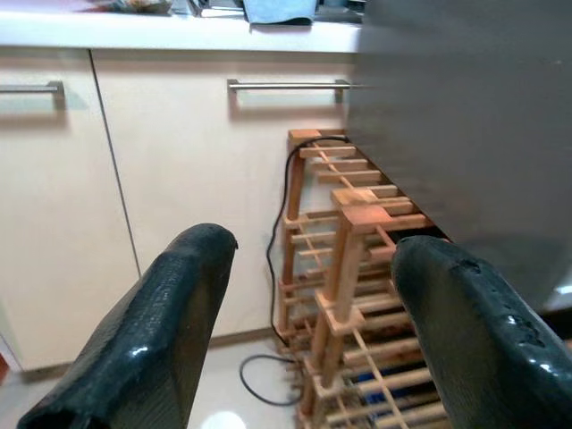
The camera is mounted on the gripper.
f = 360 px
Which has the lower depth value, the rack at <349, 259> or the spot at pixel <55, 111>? Looks like the rack at <349, 259>.
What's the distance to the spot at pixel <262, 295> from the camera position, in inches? 33.5 in.
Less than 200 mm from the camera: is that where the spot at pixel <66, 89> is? no
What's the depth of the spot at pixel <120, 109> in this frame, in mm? Its depth is about 540 mm.
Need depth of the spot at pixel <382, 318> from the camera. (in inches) That's 20.2 in.
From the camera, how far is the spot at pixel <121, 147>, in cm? Close to 57.3 cm.
